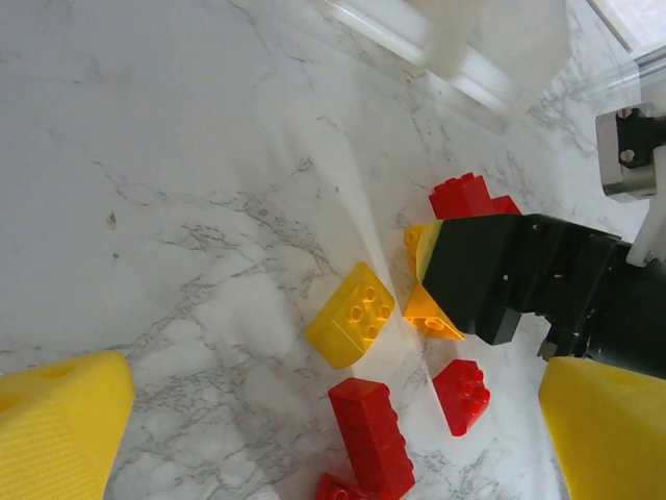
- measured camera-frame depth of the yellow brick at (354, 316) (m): 0.237
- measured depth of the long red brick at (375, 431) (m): 0.221
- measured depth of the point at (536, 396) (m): 0.379
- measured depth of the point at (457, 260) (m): 0.198
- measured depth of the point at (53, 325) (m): 0.168
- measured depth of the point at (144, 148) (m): 0.199
